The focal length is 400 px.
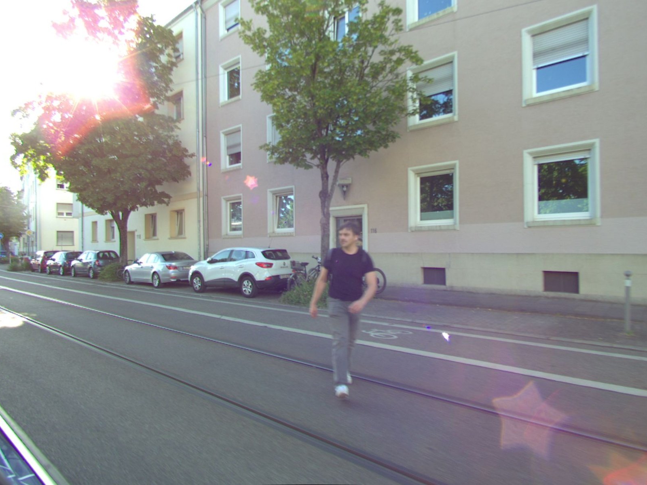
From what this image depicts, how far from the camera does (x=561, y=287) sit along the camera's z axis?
10.4 metres

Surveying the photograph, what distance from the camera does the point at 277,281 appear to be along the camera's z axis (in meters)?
12.6

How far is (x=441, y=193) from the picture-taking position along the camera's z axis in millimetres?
17479

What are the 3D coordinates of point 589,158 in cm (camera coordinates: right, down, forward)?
(646, -200, 999)

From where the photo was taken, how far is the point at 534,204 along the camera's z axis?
10693mm

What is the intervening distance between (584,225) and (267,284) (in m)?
8.51

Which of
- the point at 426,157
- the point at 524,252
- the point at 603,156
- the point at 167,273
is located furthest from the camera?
the point at 167,273

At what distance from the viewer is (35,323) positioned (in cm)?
843

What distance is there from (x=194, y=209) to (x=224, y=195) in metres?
2.48

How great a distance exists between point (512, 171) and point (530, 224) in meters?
1.46

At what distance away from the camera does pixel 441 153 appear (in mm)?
12253

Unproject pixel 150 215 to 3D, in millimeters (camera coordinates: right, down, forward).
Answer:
(-10491, -1599, 24114)

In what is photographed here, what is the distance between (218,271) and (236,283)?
0.95 metres

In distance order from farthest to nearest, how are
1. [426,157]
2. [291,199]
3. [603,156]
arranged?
[291,199], [426,157], [603,156]

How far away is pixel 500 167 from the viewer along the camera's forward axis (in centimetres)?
1115

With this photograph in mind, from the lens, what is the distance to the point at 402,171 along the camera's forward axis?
1312 centimetres

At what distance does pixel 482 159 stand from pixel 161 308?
9678 mm

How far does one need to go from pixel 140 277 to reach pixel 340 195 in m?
9.27

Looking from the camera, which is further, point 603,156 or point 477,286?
point 477,286

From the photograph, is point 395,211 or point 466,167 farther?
point 395,211

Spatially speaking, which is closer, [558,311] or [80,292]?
[558,311]

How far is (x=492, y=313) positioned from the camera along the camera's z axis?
30.9 feet

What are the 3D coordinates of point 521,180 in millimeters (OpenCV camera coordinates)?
(5220, -1588, 10818)
